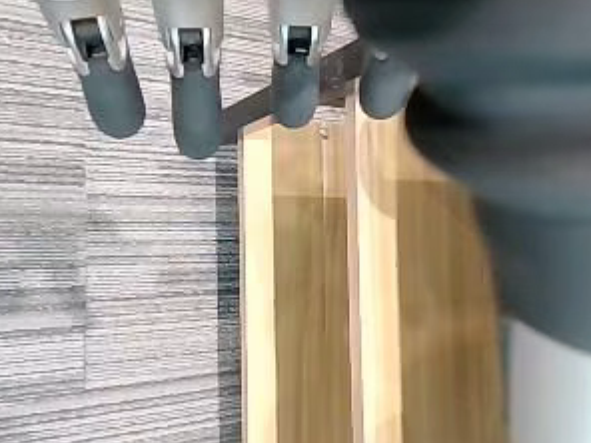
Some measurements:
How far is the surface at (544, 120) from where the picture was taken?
5.5 cm.

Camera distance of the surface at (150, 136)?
59.6 cm.

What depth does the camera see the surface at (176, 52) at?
14.7 cm.

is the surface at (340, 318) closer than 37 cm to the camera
No.

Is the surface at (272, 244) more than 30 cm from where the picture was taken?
Yes.

